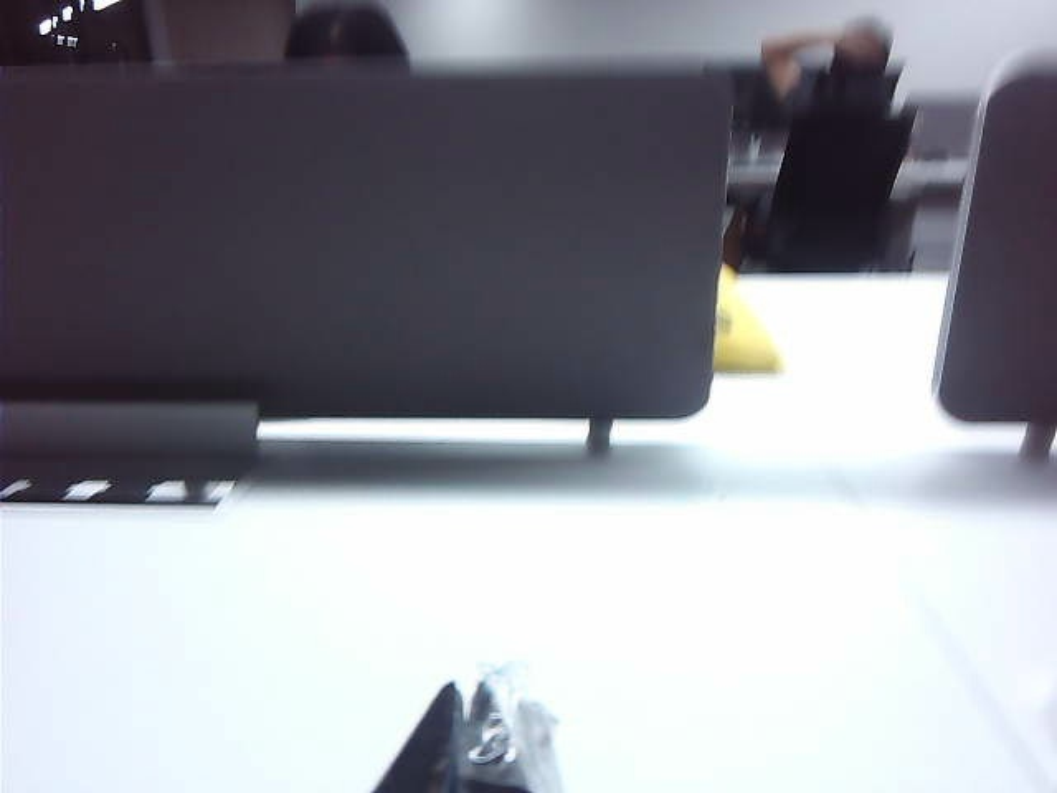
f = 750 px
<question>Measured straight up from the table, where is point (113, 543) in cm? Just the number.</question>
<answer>0.0</answer>
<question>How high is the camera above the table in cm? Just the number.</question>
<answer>29.6</answer>
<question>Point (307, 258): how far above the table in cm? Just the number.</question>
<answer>19.4</answer>
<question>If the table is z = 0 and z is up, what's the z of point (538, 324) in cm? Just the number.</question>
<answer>13.5</answer>
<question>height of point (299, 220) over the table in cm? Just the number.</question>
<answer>22.5</answer>
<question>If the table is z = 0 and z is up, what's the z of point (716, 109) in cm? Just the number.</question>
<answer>30.5</answer>
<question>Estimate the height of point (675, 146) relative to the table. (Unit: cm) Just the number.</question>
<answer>27.8</answer>
